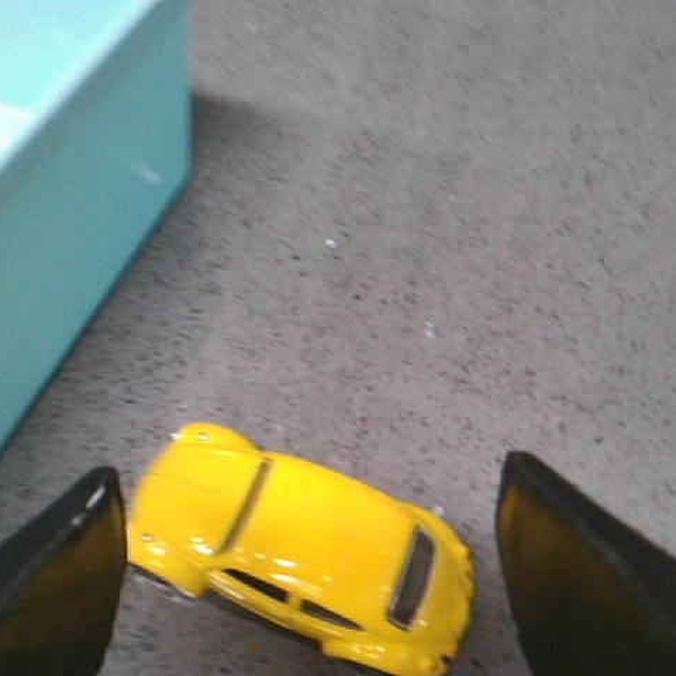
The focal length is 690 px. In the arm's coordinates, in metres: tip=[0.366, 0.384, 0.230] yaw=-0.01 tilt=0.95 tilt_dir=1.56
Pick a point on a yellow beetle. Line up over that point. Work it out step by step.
Yellow beetle: at (357, 569)
Where the gripper would land: (327, 608)
Offset right in the picture ≈ 0.008 m
Offset up in the picture ≈ 0.009 m
Picture right, in the arm's axes = (cos(yaw), sin(yaw)) = (cos(-0.01), sin(-0.01)) = (1.000, -0.010)
Picture up, in the arm's axes = (-sin(yaw), cos(yaw)) = (0.010, 1.000)
Move = offset right × picture right + offset up × picture up = 0.008 × (1.000, -0.010) + 0.009 × (0.010, 1.000) = (0.008, 0.009) m
Target = tip + move = (0.366, 0.384) + (0.008, 0.009) = (0.374, 0.393) m
Distance to move = √(0.008² + 0.009²) = 0.012 m
Lined up before moving (within 0.02 m)? 0.012 < 0.02, so yes
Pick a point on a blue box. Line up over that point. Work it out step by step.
Blue box: at (37, 165)
Where the gripper would land: (327, 608)
Offset right in the picture ≈ -0.073 m
Offset up in the picture ≈ 0.097 m
Picture right, in the arm's axes = (cos(yaw), sin(yaw)) = (cos(-0.01), sin(-0.01)) = (1.000, -0.010)
Picture up, in the arm's axes = (-sin(yaw), cos(yaw)) = (0.010, 1.000)
Move = offset right × picture right + offset up × picture up = -0.073 × (1.000, -0.010) + 0.097 × (0.010, 1.000) = (-0.072, 0.098) m
Target = tip + move = (0.366, 0.384) + (-0.072, 0.098) = (0.294, 0.482) m
Distance to move = √((-0.072)² + 0.098²) = 0.122 m
Lined up before moving (within 0.02 m)? 0.122 ≥ 0.02, so no
